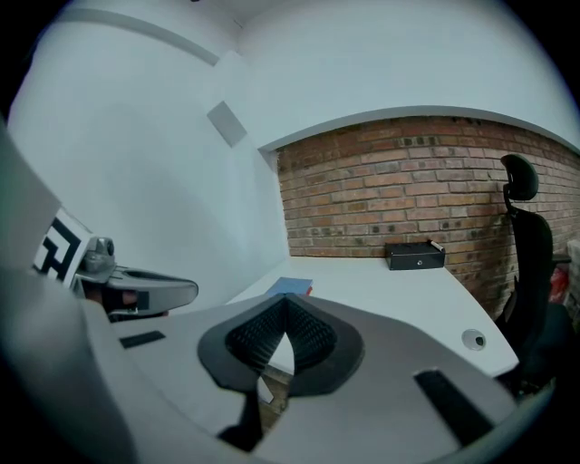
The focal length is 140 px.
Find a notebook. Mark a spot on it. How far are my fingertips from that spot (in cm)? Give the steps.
Where the fingertips would meet: pixel (280, 291), depth: about 10.7 cm
Notebook: pixel (291, 287), depth: about 48.9 cm
Forward = object depth - fingertip depth = 48.9 - 10.7 = 38.2 cm
Right of the fingertips: about 1.8 cm
Down from the fingertips: about 17.3 cm
Distance = sqrt(forward^2 + right^2 + down^2) = sqrt(38.2^2 + 1.8^2 + 17.3^2) = 42.0 cm
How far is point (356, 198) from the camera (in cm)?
64.2
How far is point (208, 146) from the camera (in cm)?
59.3
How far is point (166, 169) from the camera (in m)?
0.422
